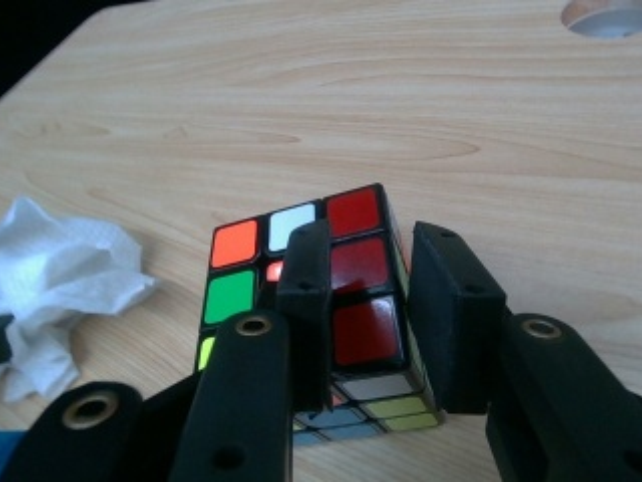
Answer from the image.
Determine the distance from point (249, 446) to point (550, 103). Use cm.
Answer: That's roughly 20.2 centimeters.
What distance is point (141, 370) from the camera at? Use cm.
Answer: I'd say 19.1 centimeters.
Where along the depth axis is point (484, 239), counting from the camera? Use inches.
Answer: Around 6.6 inches.
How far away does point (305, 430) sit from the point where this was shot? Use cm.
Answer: The depth is 12.5 centimeters.
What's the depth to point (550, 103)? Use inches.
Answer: Depth: 7.6 inches.
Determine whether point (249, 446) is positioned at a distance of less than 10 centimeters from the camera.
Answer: Yes
